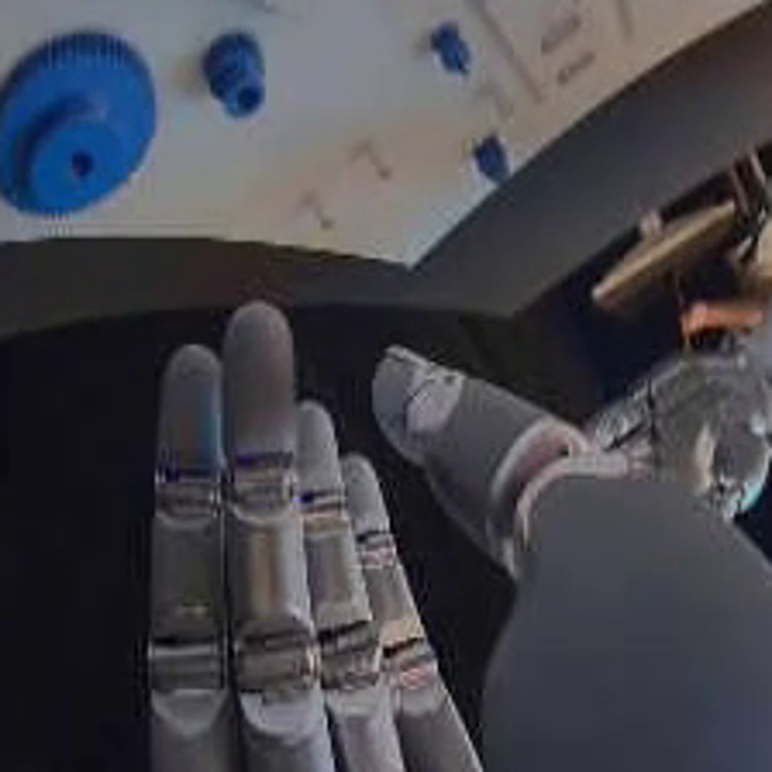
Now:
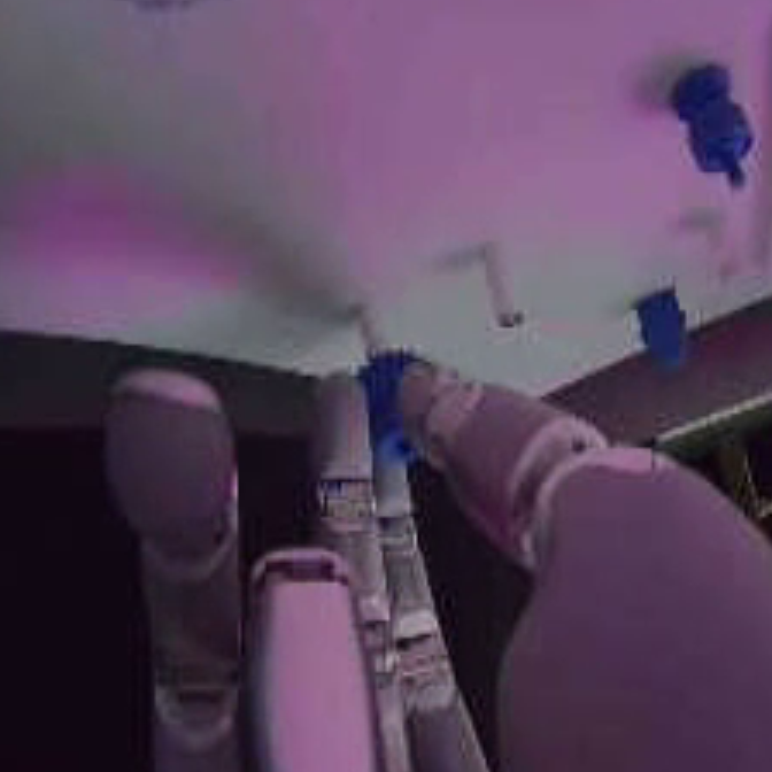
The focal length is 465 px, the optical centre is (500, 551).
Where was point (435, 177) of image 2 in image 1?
[327, 123]
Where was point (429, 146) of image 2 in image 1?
[321, 112]
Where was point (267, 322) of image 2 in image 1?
[255, 217]
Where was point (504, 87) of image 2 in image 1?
[347, 79]
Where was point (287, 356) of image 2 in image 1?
[266, 238]
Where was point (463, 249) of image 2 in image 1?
[349, 153]
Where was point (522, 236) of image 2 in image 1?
[378, 137]
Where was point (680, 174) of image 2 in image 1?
[452, 77]
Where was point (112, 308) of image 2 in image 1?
[181, 222]
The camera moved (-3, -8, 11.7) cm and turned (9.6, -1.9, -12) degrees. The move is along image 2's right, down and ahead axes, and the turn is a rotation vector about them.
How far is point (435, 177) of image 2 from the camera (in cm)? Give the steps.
Match in image 1: (327, 123)
Lens distortion: too large to triangulate
Depth by eye ≈ 9.1 cm
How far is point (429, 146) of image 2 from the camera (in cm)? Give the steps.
Match in image 1: (321, 112)
Lens distortion: too large to triangulate
Depth by eye ≈ 8.1 cm
